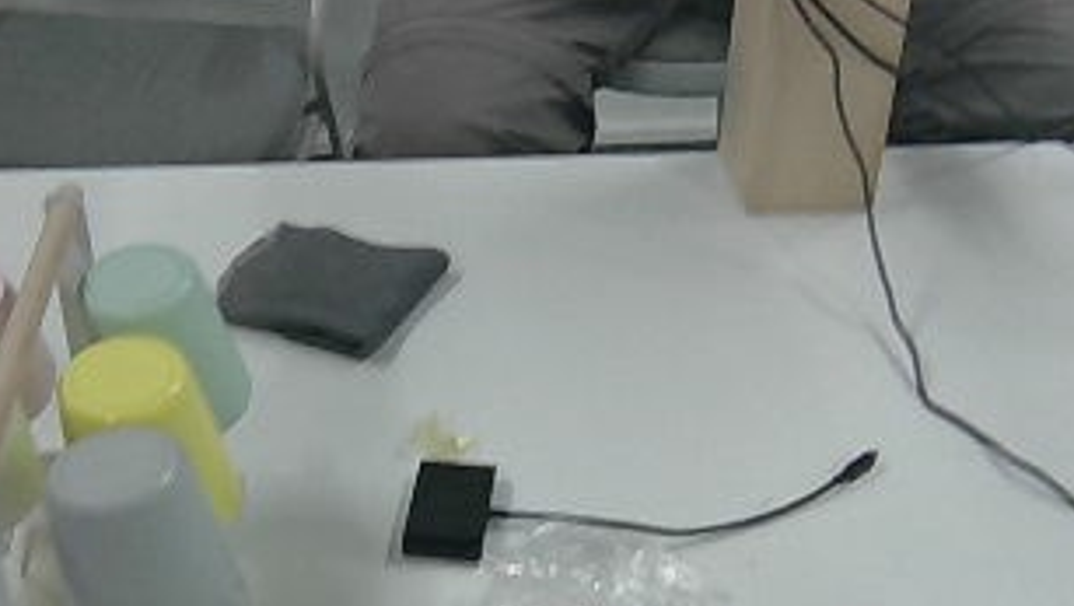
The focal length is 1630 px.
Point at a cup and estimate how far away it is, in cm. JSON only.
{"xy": [124, 383], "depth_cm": 77.9}
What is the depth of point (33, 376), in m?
0.806
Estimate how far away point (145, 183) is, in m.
1.166
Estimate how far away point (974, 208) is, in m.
1.170
